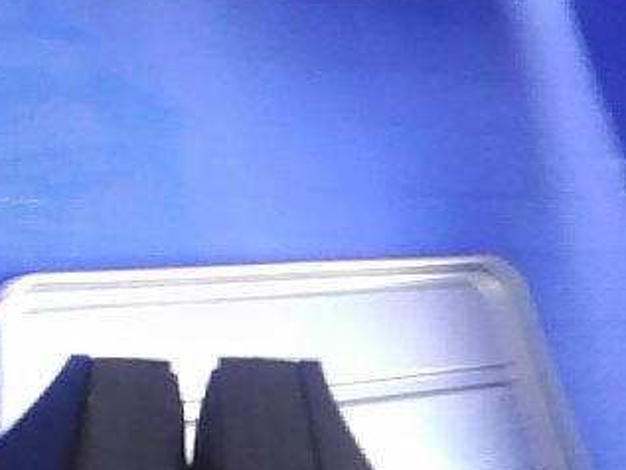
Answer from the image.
the silver tray @ column 393, row 358 ↔ the surface at column 587, row 320 distance: 4.6 inches
nearer to lens (the silver tray @ column 393, row 358 / the surface at column 587, row 320): The silver tray @ column 393, row 358
estimated depth of the surface at column 320, row 395: 4.0 inches
